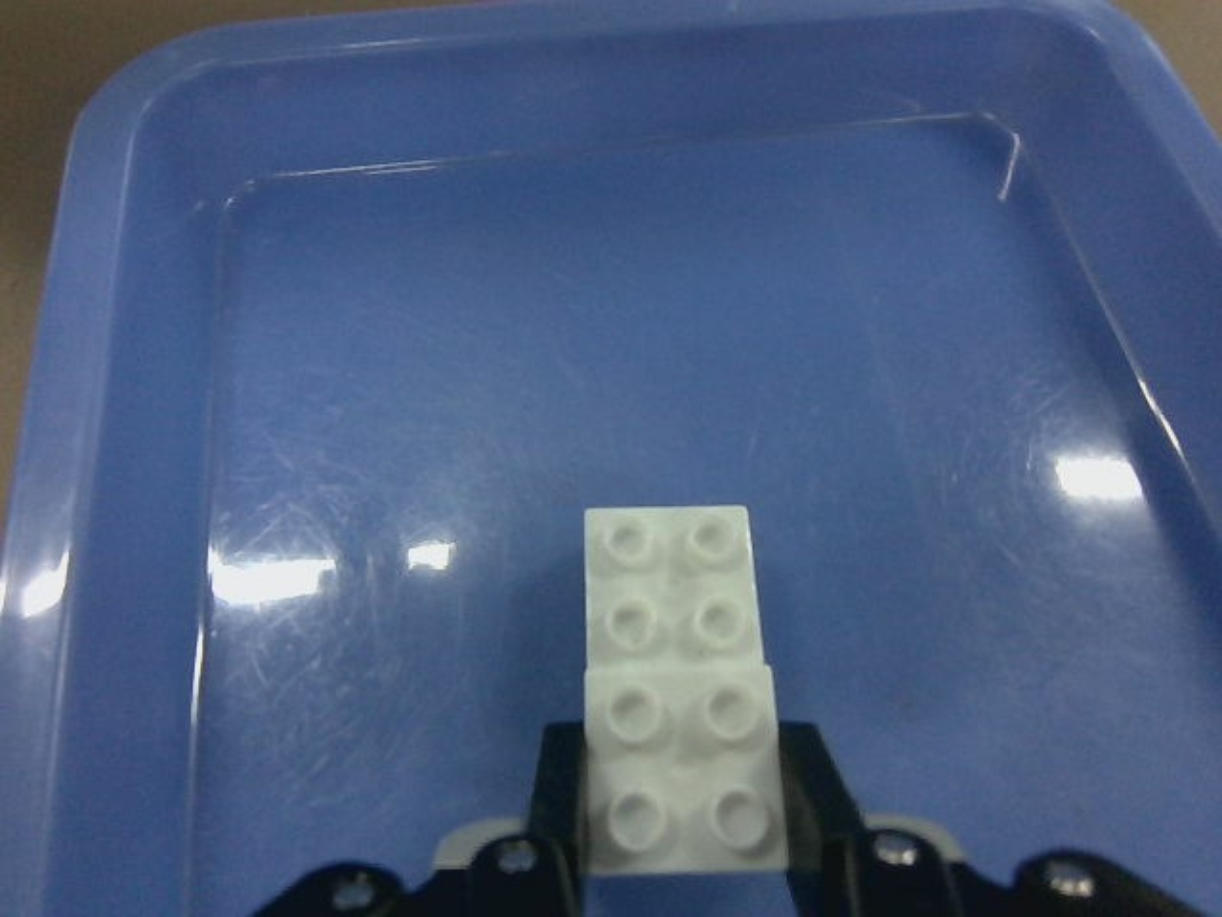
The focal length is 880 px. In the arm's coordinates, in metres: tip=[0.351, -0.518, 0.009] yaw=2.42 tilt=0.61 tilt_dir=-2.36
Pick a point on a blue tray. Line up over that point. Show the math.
Blue tray: pixel (380, 381)
Spot straight below the gripper: (682, 784)
Offset right in the picture ≈ -0.066 m
Offset up in the picture ≈ 0.091 m
Picture right, in the arm's axes = (cos(yaw), sin(yaw)) = (cos(2.42), sin(2.42)) = (-0.751, 0.661)
Picture up, in the arm's axes = (-sin(yaw), cos(yaw)) = (-0.661, -0.751)
Move = offset right × picture right + offset up × picture up = -0.066 × (-0.751, 0.661) + 0.091 × (-0.661, -0.751) = (-0.011, -0.112) m
Goal = tip + move = (0.351, -0.518) + (-0.011, -0.112) = (0.340, -0.630) m
Distance to move = √((-0.011)² + (-0.112)²) = 0.113 m
Already lined up (within 0.02 m)? 0.113 ≥ 0.02, so no
